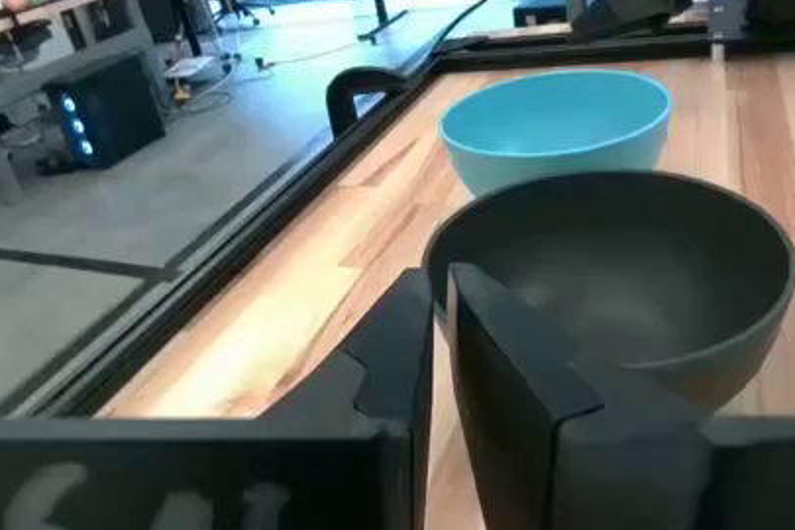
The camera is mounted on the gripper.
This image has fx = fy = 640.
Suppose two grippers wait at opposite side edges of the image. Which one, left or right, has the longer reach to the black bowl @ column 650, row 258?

left

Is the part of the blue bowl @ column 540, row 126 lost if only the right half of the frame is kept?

no

